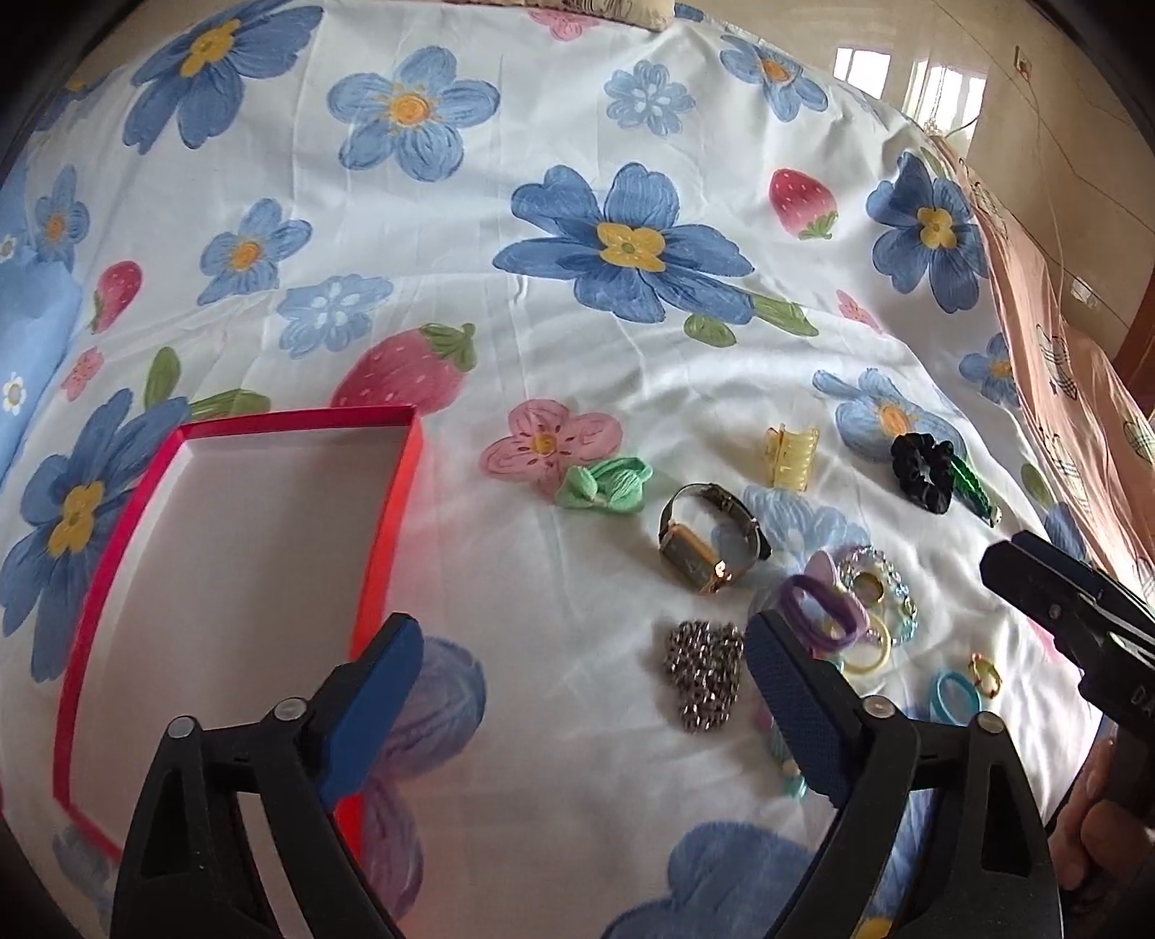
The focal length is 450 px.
> I need to know which of the flowered bedsheet at (x=579, y=239) and the mint green bow is farther from the camera.
Comparing the mint green bow and the flowered bedsheet at (x=579, y=239), the more distant object is the flowered bedsheet.
> The watch — depth?
The camera depth at the watch is 9 in.
> Kindly provide the distance between the mint green bow at (x=607, y=484) and the watch at (x=679, y=546).
As the crow flies, the mint green bow at (x=607, y=484) to the watch at (x=679, y=546) is 2 in.
